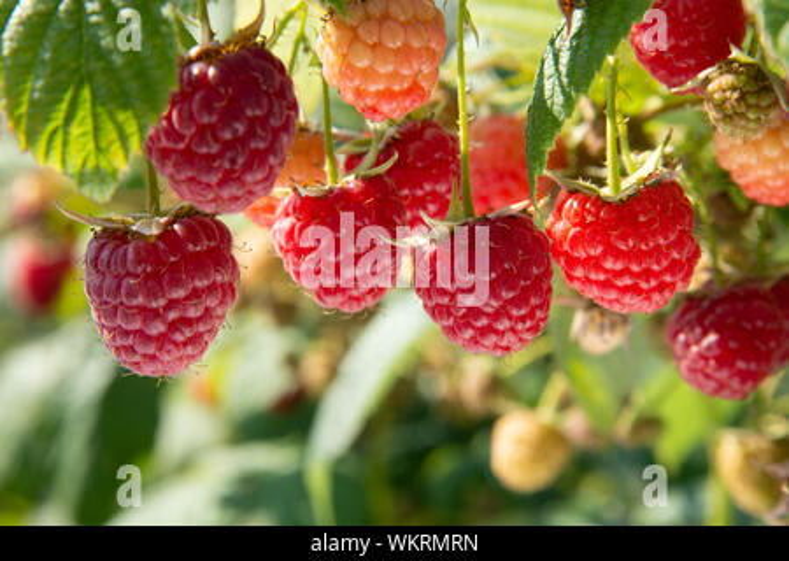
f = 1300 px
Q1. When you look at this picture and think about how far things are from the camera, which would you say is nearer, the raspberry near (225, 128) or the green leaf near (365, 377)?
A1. the raspberry

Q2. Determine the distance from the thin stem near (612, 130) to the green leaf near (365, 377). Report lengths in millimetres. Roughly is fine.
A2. 111 mm

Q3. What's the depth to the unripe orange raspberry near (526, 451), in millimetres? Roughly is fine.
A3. 281 mm

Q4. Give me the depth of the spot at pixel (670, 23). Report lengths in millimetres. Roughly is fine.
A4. 174 mm

